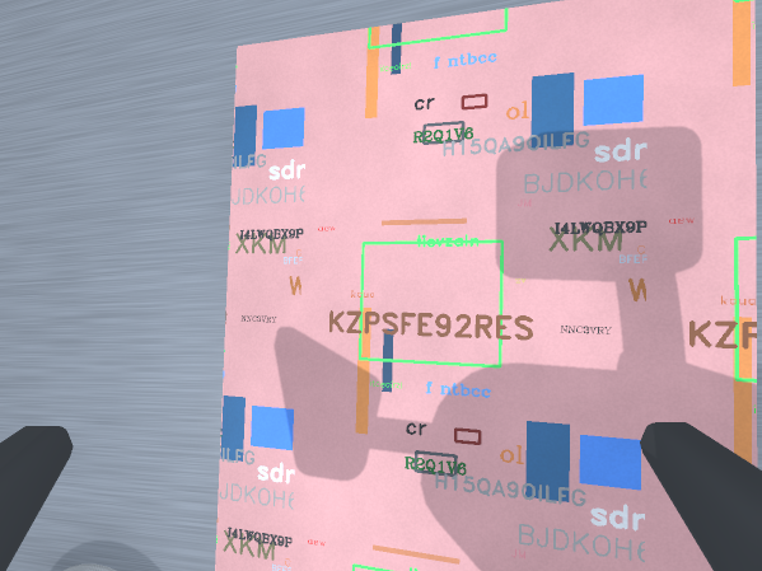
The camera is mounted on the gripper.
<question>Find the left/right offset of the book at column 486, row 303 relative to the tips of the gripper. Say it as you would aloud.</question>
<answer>right by four centimetres</answer>
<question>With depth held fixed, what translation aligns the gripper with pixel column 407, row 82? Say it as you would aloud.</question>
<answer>right by two centimetres and up by five centimetres</answer>
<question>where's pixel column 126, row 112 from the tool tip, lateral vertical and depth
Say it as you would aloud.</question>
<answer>left by eleven centimetres, up by four centimetres and forward by eighteen centimetres</answer>
